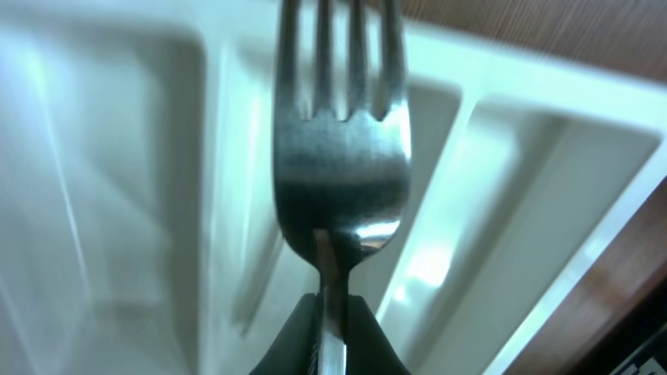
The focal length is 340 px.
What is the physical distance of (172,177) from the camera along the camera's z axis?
19.8 cm

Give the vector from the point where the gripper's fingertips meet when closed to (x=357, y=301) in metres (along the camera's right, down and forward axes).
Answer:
(0.007, -0.006, -0.010)

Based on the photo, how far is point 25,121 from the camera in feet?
0.536

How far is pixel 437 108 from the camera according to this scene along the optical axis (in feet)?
0.492

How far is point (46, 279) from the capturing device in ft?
0.653

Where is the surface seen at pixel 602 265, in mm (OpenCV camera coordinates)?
(224, 65, 275)

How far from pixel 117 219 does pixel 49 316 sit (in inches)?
2.82

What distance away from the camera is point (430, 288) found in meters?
0.264

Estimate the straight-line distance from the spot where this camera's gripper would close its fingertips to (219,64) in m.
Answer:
0.098

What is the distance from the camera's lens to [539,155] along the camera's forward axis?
210 millimetres

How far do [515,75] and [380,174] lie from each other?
0.106 meters

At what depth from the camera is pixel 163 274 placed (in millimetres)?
237

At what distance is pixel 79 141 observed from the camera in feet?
0.606

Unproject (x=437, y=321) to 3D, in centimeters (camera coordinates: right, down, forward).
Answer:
(9.0, 11.4, 28.3)

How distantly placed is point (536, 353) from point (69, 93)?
0.432 m

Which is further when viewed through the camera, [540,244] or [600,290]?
[600,290]

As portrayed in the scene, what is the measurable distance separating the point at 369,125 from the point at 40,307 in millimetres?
238

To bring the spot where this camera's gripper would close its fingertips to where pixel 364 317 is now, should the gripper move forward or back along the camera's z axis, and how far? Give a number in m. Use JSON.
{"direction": "back", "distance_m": 0.019}

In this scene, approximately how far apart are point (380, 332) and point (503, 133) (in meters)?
0.174

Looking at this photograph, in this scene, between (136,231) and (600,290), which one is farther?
(600,290)

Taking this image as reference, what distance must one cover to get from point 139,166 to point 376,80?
0.177 metres

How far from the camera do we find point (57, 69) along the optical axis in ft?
0.538

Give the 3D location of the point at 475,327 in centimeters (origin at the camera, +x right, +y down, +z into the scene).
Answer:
(11.3, 11.0, 26.2)

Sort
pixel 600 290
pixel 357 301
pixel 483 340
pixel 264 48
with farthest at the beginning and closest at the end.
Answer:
pixel 600 290, pixel 483 340, pixel 264 48, pixel 357 301

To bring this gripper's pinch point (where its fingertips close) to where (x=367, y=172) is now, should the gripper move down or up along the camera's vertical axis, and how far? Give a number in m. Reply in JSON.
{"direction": "up", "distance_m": 0.038}

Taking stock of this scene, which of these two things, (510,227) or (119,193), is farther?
(510,227)

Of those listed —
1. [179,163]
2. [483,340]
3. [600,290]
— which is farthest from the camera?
[600,290]
